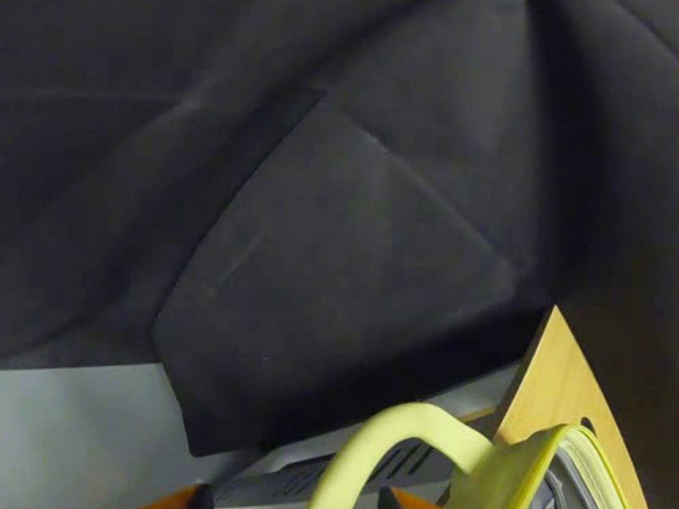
Taking depth into account, the spot at pixel x=532, y=201 and the spot at pixel x=510, y=143 are 8.8 cm apart.
The spot at pixel x=411, y=388 sits 66.2 cm from the camera.
For the spot at pixel x=59, y=396 versus the spot at pixel x=510, y=143, the deeper object is the spot at pixel x=59, y=396.
Measured point to point, the spot at pixel x=59, y=396 and the spot at pixel x=411, y=388 are 66.5 cm apart.
Along the camera's viewing axis, the spot at pixel x=484, y=134 is 49.4 cm out.
The segment joining the spot at pixel x=369, y=169 and the spot at pixel x=120, y=243 has a length of 33.8 cm.
The camera sees the spot at pixel x=369, y=169 at a depth of 54.4 cm.
